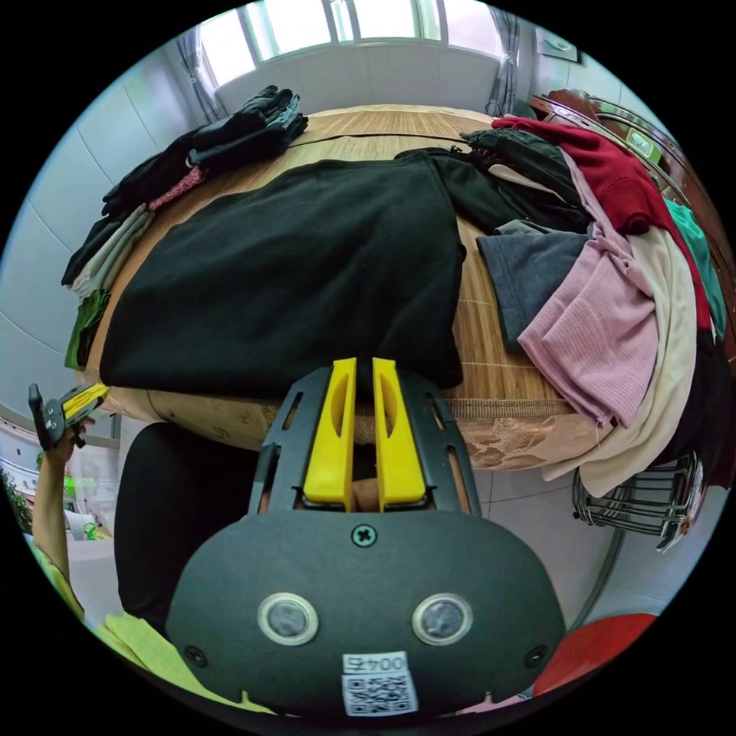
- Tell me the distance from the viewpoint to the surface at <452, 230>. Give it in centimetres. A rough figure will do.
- It's roughly 20 cm from the lens.
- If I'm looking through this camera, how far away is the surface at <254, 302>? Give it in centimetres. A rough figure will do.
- 21 cm.
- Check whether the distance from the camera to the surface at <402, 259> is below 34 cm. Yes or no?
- Yes
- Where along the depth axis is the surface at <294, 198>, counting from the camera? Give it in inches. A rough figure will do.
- I'd estimate 10 in.
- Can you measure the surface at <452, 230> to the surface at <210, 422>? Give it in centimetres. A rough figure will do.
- ~38 cm
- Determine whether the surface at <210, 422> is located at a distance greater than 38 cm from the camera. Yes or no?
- No
